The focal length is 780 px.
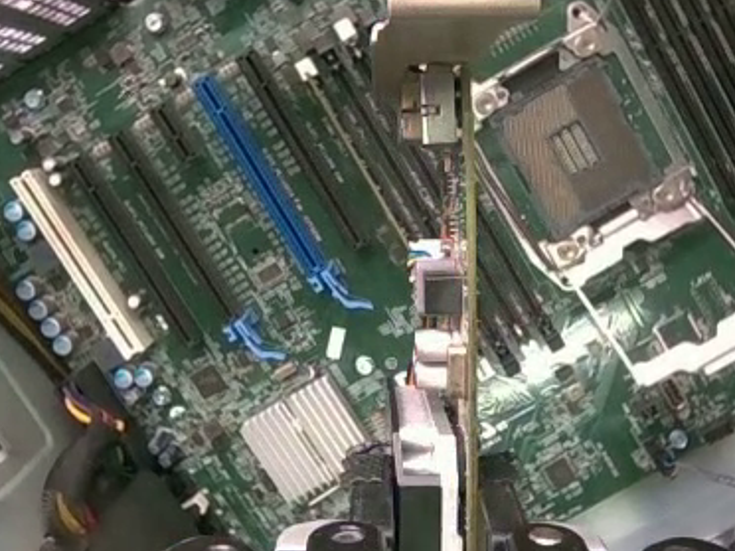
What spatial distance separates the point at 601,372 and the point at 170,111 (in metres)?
0.21

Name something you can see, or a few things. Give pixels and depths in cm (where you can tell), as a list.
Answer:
- gpu [443,336]
- CPU socket [575,145]: 31.4 cm
- motherboard [153,97]: 31.6 cm

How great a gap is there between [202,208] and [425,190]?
0.304 feet

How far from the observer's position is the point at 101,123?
0.32 metres

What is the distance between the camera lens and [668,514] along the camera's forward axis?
35.9 centimetres

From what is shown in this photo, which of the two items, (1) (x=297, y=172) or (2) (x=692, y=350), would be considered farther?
(1) (x=297, y=172)

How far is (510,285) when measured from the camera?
0.33 m

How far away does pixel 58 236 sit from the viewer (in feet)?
1.03

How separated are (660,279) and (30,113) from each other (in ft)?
0.89

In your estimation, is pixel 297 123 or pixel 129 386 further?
pixel 129 386

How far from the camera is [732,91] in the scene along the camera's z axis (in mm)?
309

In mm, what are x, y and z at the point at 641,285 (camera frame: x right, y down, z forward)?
(116, 4, 327)

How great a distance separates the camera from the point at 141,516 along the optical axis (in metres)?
0.29

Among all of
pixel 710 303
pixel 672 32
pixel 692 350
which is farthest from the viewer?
pixel 710 303

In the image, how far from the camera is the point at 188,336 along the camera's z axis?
328 millimetres

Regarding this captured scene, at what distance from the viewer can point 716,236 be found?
1.062 ft

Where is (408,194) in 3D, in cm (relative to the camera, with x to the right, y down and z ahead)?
(1.7, -3.3, 31.9)

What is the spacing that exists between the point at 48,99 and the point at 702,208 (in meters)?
0.27
